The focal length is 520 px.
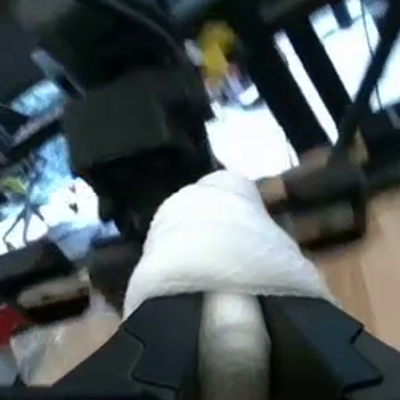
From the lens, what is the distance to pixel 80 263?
0.861 ft

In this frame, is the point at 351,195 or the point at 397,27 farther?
the point at 397,27

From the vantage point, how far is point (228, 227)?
0.336 feet

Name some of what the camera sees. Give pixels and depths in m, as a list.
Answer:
- bandage (233,351): 0.084 m

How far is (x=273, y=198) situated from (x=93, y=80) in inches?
4.18

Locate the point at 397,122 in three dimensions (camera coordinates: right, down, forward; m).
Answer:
(0.273, -0.109, 0.734)

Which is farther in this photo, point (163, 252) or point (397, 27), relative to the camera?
point (397, 27)

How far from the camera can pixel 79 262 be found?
0.268m

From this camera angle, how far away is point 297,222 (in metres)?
0.238

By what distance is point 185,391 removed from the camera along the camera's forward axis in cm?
6.4

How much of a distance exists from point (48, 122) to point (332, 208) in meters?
1.968

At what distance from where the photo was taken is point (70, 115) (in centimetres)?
21.8

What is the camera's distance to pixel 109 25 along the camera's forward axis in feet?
0.792

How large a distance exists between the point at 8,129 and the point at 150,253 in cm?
232.4

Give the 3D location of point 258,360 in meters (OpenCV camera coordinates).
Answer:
(0.010, 0.027, 0.086)

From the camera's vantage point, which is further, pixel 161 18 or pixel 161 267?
pixel 161 18

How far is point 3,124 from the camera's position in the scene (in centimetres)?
224.0
